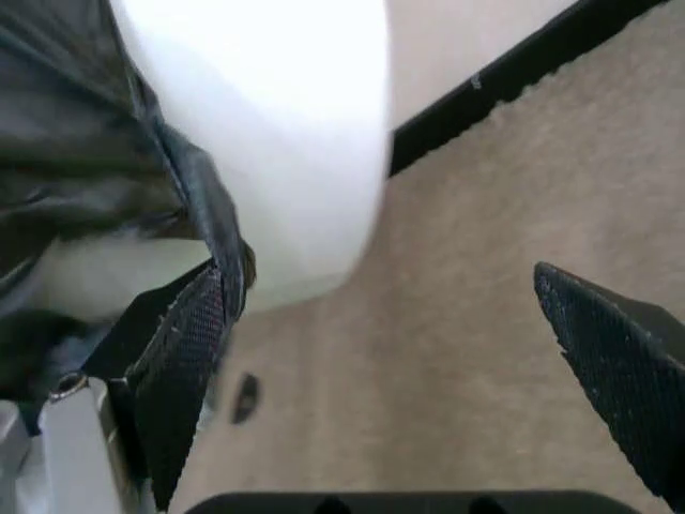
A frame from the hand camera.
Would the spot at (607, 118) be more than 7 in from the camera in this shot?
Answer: Yes
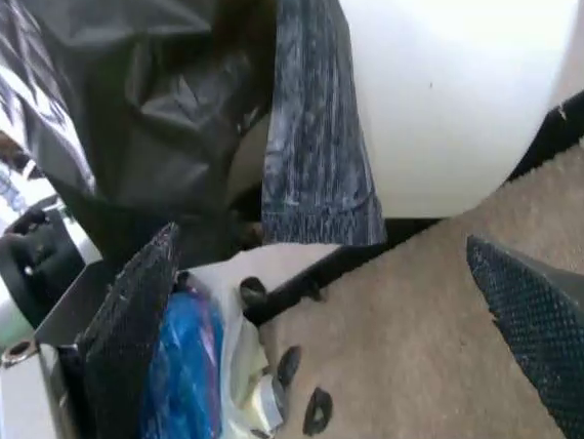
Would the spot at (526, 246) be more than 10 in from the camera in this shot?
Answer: Yes
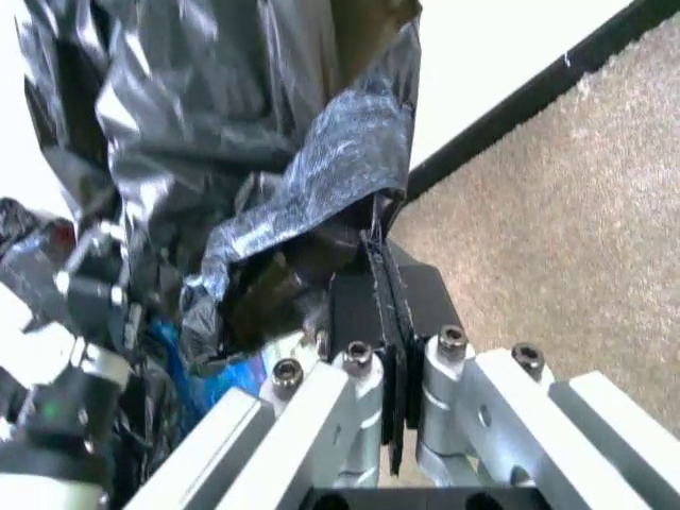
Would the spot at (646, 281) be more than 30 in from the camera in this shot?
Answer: No
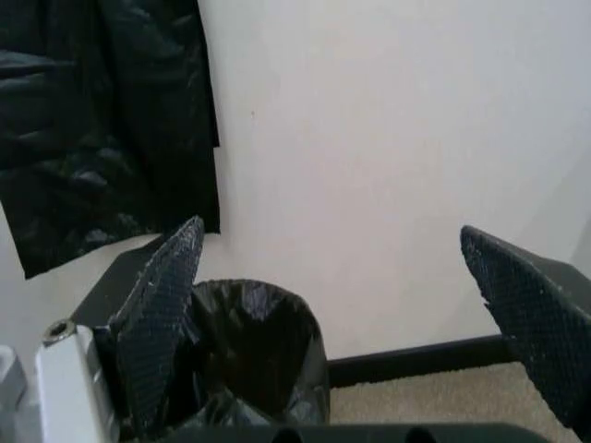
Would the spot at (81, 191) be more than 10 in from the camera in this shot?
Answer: Yes
